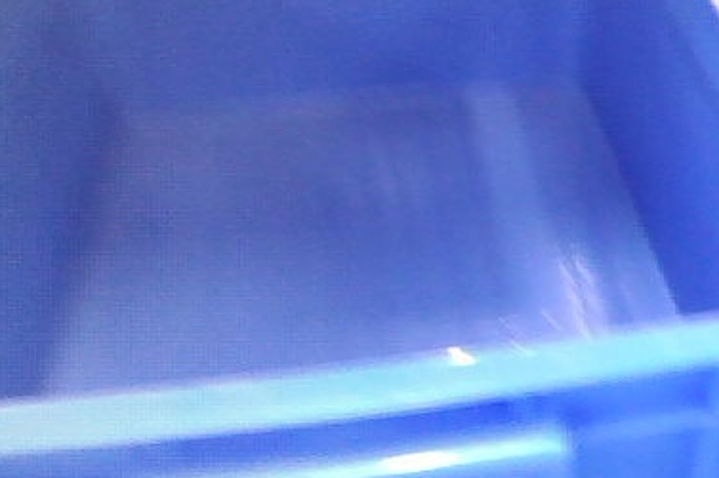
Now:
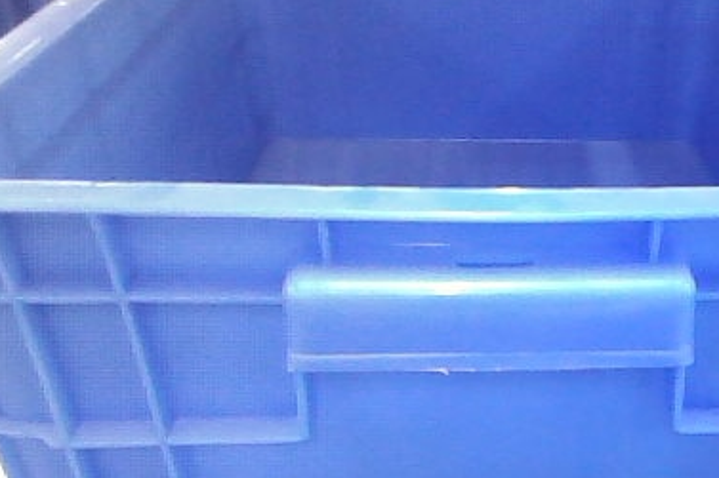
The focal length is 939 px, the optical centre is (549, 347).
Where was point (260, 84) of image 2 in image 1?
[102, 70]
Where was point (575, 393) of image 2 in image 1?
out of view
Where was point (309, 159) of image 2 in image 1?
[171, 144]
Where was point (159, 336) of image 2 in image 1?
out of view
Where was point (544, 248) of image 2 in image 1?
[404, 425]
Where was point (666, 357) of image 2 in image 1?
out of view
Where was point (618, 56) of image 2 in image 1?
[494, 3]
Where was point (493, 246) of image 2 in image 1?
[348, 432]
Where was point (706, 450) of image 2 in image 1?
out of view
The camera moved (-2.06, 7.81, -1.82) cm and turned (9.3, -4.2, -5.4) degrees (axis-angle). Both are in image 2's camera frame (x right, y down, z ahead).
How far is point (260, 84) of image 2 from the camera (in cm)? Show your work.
Match in image 1: (102, 70)
Lens distortion: small
With the camera's turn undone = (102, 70) rotated by (-9.3, 4.2, 5.4) degrees = (217, 200)
Shift in y = 200 - 84 = 116 px
Pixels from centre = 200 - 347 = -147 px
Depth = (focal length × move down - pixels from centre × move ahead) / shift = (939 × 7.81 - (-147) × (-1.82)) / 116 = (7333.59 - 267.54) / 116 = 7066.05 / 116 = 60.9 cm
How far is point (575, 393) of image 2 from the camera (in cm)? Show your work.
Match in image 1: out of view, so can't triangulate
Depth by eye ≈ 26.9 cm
